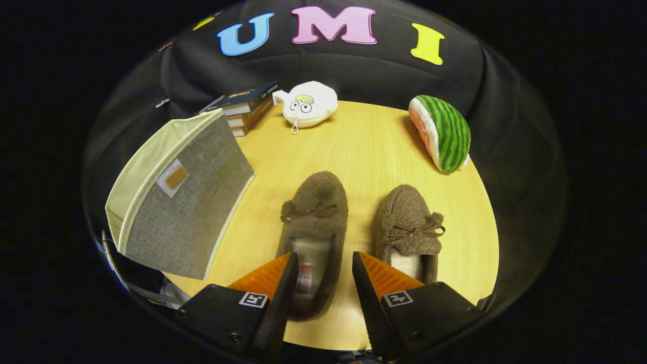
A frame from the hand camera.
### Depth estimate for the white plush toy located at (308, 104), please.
Approximately 372 mm.

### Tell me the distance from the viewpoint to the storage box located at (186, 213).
Depth: 159 mm.

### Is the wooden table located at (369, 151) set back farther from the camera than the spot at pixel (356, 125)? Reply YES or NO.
NO

